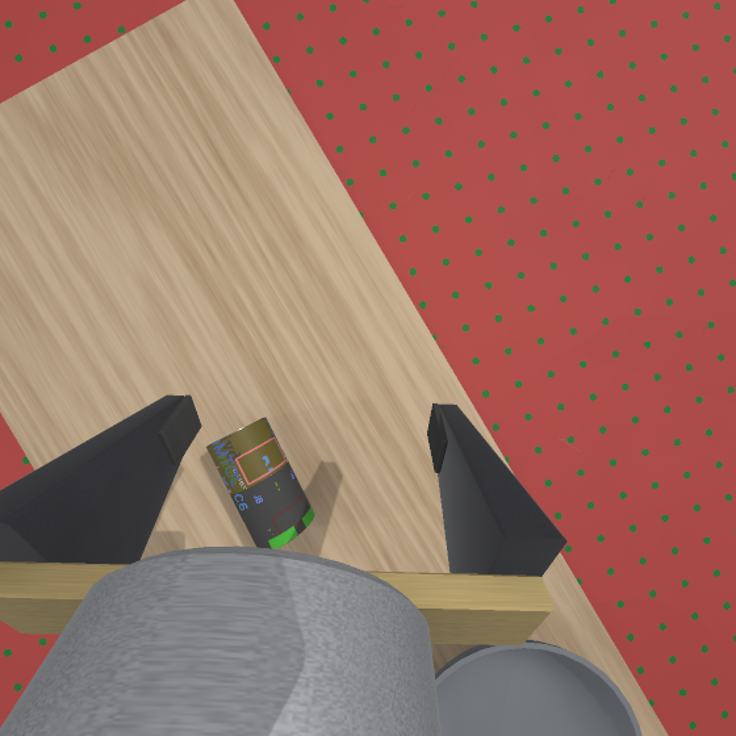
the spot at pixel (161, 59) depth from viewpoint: 8 inches.
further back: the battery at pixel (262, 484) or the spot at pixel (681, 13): The spot at pixel (681, 13).
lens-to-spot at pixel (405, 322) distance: 8 inches.
